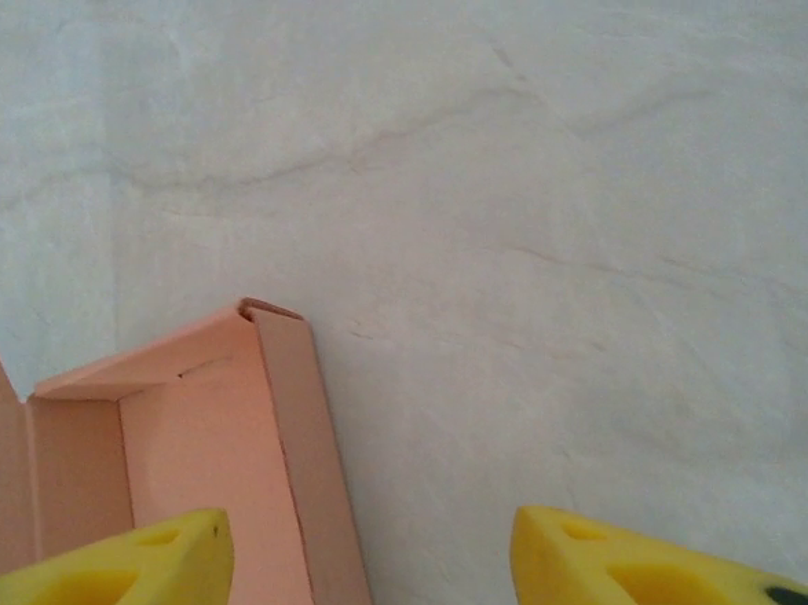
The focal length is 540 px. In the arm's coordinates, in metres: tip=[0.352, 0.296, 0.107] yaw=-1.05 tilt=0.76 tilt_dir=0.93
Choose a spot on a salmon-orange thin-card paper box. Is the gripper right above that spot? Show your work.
Salmon-orange thin-card paper box: pixel (209, 415)
Going straight down, the gripper lands at: (471, 497)
Gap right in the image ~ -0.105 m
Gap up in the image ~ 0.032 m
Image right, in the arm's axes = (cos(yaw), sin(yaw)) = (cos(-1.05), sin(-1.05)) = (0.498, -0.867)
Image up, in the arm's axes = (-sin(yaw), cos(yaw)) = (0.867, 0.498)
Move = gap right * image right + gap up * image up = -0.105 * (0.498, -0.867) + 0.032 * (0.867, 0.498) = (-0.025, 0.107) m
New position = tip + move = (0.352, 0.296) + (-0.025, 0.107) = (0.327, 0.403) m
Distance to move = sqrt((-0.025)**2 + 0.107**2) = 0.110 m
Lined up (within 0.02 m)? 0.110 >= 0.02, so no
